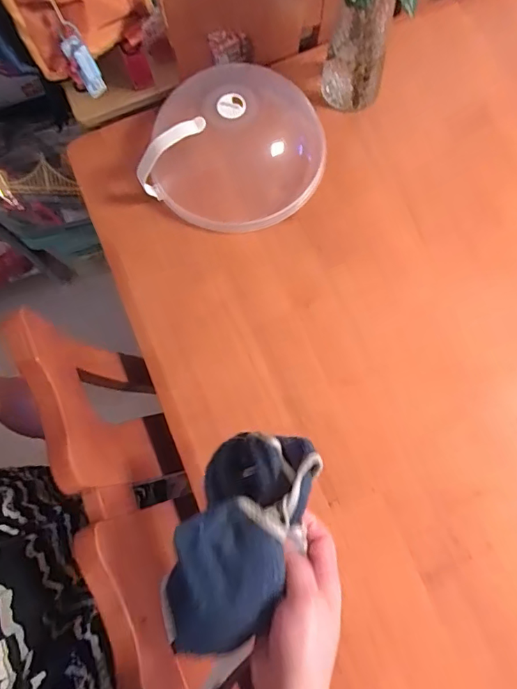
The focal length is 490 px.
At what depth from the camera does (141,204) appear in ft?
2.343

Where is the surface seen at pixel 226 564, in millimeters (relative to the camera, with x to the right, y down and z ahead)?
(-23, 162, 362)

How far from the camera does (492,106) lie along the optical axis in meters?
0.706

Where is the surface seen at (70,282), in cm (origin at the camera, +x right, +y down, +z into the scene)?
(-61.1, -20.1, 160.1)

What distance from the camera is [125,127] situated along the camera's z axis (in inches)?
30.63

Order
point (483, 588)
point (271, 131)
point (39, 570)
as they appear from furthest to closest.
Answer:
1. point (271, 131)
2. point (483, 588)
3. point (39, 570)

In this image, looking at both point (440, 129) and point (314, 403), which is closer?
point (314, 403)

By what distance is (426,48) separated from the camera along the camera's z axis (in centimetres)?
74.2

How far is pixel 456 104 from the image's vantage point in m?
0.716

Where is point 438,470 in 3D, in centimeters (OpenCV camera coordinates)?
(22.0, 15.4, 60.2)

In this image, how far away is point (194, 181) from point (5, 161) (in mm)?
608

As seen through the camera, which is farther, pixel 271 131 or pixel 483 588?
pixel 271 131

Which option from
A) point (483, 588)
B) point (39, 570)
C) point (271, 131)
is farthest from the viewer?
point (271, 131)

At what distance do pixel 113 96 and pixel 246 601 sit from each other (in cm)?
73.7

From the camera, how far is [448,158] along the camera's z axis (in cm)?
69.0

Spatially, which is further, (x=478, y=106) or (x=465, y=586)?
(x=478, y=106)

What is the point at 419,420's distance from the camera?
0.614 metres

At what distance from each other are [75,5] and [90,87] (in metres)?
0.100

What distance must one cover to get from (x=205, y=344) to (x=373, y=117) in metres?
0.412

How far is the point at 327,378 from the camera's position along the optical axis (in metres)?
0.626

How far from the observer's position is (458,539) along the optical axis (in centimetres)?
58.0

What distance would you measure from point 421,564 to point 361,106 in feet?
2.048

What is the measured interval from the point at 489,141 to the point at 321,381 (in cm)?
41.9
